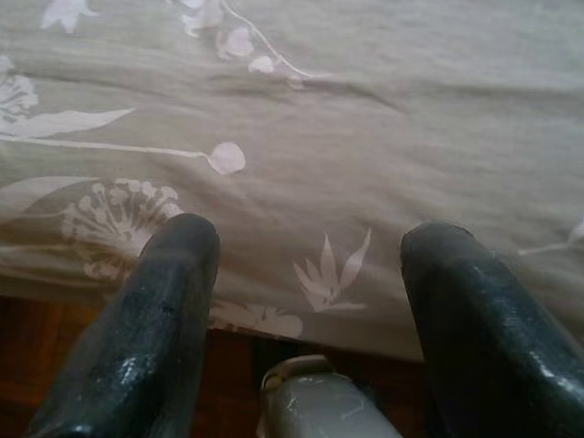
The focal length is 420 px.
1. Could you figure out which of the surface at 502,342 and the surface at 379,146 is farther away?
The surface at 379,146.
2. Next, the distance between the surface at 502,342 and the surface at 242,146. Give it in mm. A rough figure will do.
About 210 mm.
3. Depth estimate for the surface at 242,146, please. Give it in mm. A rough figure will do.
About 253 mm.
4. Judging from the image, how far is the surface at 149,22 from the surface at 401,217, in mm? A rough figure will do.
About 200 mm.
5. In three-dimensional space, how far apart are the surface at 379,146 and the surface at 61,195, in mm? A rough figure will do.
About 194 mm.
